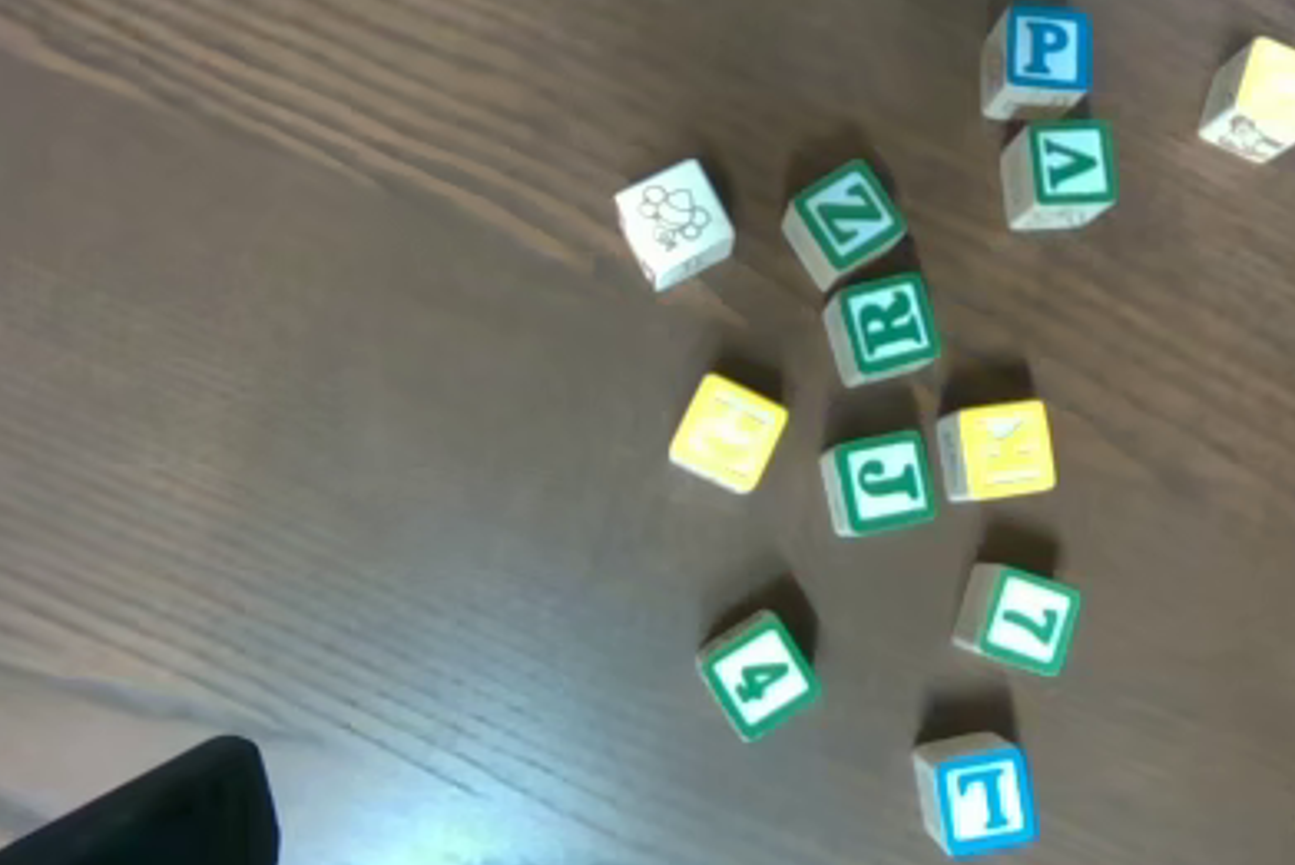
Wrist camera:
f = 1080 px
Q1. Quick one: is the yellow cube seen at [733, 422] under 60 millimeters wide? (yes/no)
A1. yes

